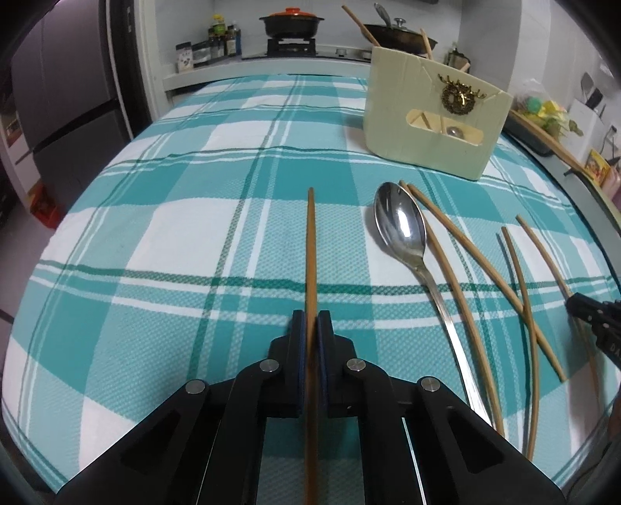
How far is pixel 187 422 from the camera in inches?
1.87

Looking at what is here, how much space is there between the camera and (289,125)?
28.8 cm

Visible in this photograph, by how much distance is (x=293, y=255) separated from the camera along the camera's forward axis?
154 mm

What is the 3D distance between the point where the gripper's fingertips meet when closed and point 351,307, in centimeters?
2.5

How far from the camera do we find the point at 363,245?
16.1cm

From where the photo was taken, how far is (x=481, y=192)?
219mm

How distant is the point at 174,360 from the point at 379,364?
0.361 ft

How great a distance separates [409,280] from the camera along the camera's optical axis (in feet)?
0.47

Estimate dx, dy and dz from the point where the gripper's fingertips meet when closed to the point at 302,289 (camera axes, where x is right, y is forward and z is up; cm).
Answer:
(-0.3, 0.8, 1.6)

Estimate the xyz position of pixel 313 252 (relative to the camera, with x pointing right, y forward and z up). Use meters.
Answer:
(0.003, 0.156, 0.003)

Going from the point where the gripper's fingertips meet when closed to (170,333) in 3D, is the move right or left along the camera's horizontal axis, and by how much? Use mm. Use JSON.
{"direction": "left", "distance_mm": 79}

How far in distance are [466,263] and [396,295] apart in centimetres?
7.0

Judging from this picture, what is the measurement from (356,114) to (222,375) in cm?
38.7

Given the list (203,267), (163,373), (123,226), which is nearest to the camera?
(163,373)

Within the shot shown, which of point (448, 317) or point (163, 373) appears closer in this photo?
point (163, 373)

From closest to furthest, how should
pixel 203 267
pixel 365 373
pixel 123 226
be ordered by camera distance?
1. pixel 365 373
2. pixel 203 267
3. pixel 123 226

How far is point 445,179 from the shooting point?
0.23m

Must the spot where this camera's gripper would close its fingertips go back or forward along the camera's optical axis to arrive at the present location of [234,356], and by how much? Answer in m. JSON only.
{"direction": "back", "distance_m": 0.018}

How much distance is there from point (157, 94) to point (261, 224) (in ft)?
2.41

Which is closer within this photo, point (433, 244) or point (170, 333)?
point (170, 333)

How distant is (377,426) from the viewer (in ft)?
0.16

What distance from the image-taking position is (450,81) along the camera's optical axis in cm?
15.1

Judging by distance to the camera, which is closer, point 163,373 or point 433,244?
point 163,373

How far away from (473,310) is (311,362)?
11.0 cm

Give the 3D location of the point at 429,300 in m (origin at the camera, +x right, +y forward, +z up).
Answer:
(0.075, 0.135, -0.027)

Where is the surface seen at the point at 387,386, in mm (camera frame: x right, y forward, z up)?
(25, 64, -40)

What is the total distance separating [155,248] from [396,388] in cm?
17.6
